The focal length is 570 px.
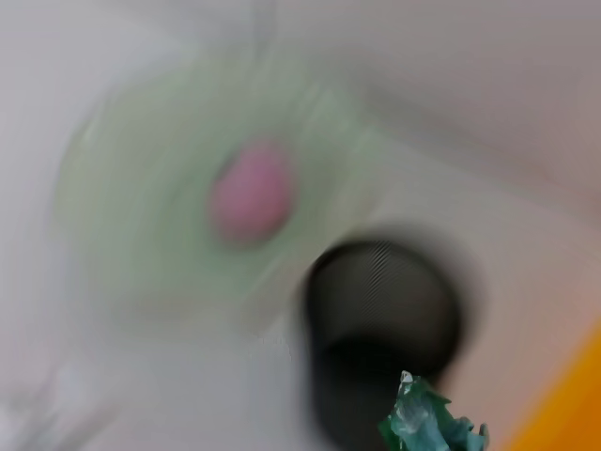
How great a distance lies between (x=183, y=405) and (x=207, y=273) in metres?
0.10

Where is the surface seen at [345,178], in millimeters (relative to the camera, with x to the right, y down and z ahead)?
(32, -40, 475)

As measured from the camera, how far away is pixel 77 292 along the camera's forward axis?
0.42 m

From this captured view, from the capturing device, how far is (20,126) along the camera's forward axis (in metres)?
0.53

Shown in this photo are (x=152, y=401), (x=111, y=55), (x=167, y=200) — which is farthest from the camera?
(x=111, y=55)

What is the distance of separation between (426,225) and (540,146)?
0.10 meters

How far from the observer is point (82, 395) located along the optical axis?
368 mm

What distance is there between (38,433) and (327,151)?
30.1cm

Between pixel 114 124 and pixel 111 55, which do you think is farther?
pixel 111 55

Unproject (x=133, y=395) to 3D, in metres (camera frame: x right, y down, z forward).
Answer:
(-0.110, 0.107, 0.366)

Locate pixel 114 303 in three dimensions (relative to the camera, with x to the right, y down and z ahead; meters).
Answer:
(-0.138, 0.055, 0.409)

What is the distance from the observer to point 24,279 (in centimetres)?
42.5

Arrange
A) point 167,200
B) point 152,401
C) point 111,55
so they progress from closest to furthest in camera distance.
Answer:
1. point 152,401
2. point 167,200
3. point 111,55

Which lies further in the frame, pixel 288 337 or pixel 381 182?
pixel 381 182

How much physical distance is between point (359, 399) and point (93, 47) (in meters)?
0.46

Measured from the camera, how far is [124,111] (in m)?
0.50

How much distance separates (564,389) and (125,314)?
0.29m

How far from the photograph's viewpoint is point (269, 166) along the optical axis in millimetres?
461

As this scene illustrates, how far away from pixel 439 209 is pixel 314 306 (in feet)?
0.44

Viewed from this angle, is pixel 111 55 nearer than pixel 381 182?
No

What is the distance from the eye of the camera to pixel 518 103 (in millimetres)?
397

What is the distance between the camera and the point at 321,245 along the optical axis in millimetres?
433

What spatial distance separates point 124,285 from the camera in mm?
418
